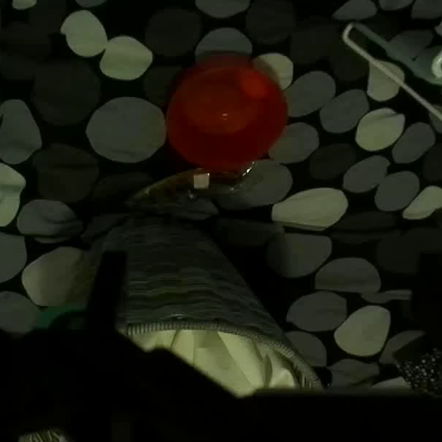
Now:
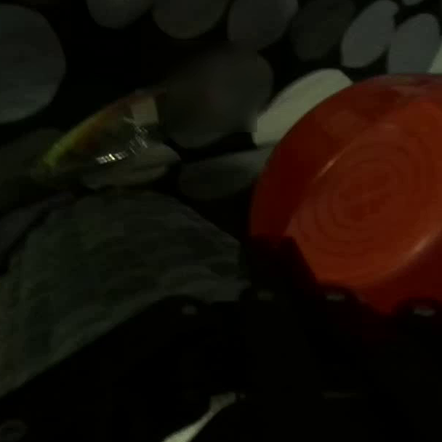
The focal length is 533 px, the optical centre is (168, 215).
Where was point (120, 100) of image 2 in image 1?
[191, 169]
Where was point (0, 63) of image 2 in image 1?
[128, 130]
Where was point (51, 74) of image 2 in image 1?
[155, 143]
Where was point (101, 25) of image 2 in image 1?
[192, 125]
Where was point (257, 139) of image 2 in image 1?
[273, 217]
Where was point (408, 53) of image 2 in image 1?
[392, 193]
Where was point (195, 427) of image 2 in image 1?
on the gripper
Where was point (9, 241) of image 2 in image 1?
[97, 230]
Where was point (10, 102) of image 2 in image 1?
[126, 152]
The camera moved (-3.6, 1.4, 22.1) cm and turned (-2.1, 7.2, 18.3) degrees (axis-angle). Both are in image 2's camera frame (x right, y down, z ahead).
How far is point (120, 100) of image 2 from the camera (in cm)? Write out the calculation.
In image 1: (191, 169)
Lens distortion: small
With the camera's turn undone = (191, 169) rotated by (2.1, -7.2, -18.3) degrees = (106, 155)
Parallax in y = 155 - 100 = 55 px
Pixels from centre = 155 - 215 = -60 px
Depth = (focal length * move down - pixels from centre * move ahead) / parallax = (533 * 1.4 - (-60) * 22.1) / 55 = (746.2 - (-1326)) / 55 = 2072.2 / 55 = 37.7 cm
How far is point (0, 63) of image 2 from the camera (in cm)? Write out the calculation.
In image 1: (128, 130)
Lens distortion: small
With the camera's turn undone = (128, 130) rotated by (2.1, -7.2, -18.3) degrees = (32, 136)
Parallax in y = 136 - 63 = 73 px
Pixels from centre = 136 - 215 = -79 px
Depth = (focal length * move down - pixels from centre * move ahead) / parallax = (533 * 1.4 - (-79) * 22.1) / 73 = (746.2 - (-1745.9)) / 73 = 2492.1 / 73 = 34.1 cm
